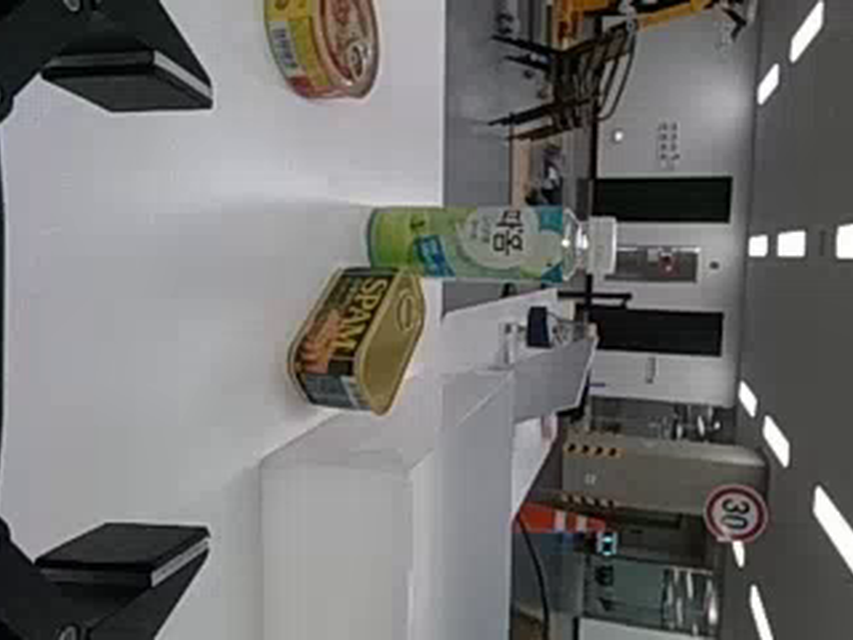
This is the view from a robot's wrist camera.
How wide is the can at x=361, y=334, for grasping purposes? Approx. 71mm
